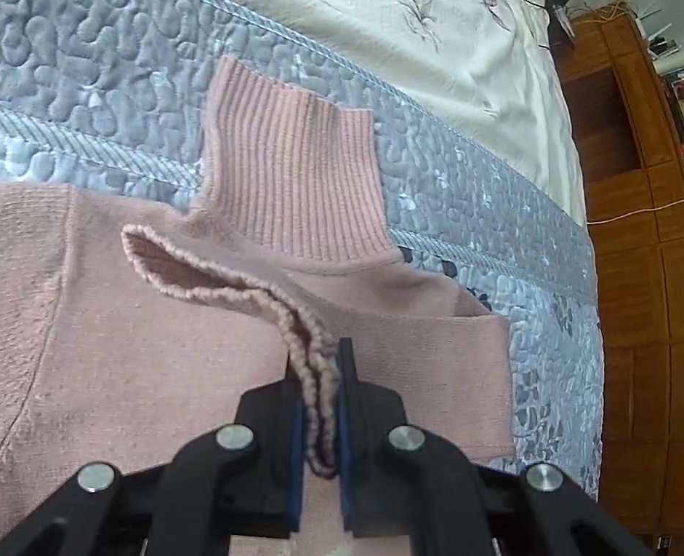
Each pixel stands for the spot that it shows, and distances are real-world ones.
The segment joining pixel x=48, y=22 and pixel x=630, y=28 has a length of 2258 mm.
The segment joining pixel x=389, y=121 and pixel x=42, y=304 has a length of 357 mm.
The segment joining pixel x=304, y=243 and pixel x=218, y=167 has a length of 90 mm.
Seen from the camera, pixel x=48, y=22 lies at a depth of 208 mm.
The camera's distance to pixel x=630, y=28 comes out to 1525 mm.
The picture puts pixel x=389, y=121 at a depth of 433 mm.
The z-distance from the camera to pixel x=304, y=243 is 343 mm.
